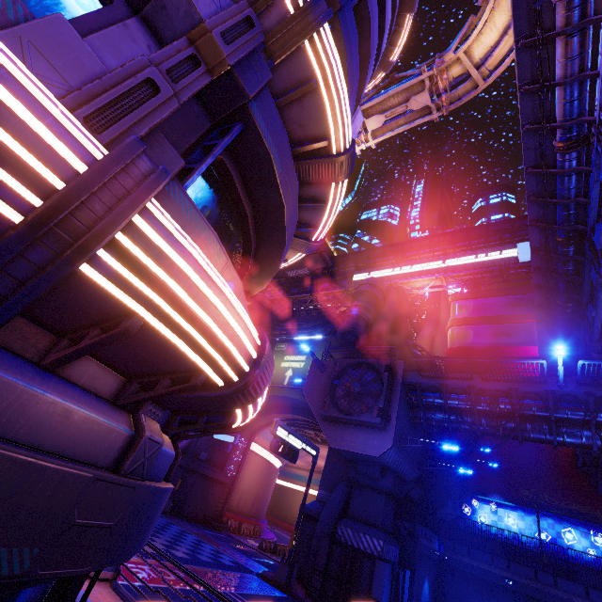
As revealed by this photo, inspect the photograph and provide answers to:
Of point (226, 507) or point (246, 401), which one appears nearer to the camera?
point (246, 401)

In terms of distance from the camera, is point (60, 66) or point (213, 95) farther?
point (213, 95)

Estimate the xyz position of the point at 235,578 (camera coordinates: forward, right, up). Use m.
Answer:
(15.15, -3.29, -13.94)

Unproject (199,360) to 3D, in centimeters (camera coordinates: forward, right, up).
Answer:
(267, -90, -53)

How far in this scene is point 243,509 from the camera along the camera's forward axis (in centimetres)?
3434

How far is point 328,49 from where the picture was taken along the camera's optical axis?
15.2 feet

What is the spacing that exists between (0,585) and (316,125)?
6584 millimetres

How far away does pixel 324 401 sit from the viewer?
20094 mm

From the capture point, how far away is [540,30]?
993cm

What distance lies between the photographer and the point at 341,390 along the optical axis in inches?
803

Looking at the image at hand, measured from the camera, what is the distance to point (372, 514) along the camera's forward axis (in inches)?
707

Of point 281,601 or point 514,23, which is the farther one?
point 281,601

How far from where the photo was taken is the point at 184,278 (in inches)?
89.2

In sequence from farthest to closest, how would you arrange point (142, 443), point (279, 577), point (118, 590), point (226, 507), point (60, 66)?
point (226, 507)
point (279, 577)
point (118, 590)
point (142, 443)
point (60, 66)

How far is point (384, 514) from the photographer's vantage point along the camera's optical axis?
705 inches

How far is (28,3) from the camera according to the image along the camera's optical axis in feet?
8.77

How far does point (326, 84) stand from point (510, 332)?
43.3 meters

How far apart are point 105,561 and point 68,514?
84 cm

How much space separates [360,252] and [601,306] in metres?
47.2

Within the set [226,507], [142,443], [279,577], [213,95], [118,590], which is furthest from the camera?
[226,507]

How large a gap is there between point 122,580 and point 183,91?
45.7 ft

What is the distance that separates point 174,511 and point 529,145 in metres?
35.6

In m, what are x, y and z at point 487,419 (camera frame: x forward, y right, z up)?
(17.66, 10.95, -6.92)
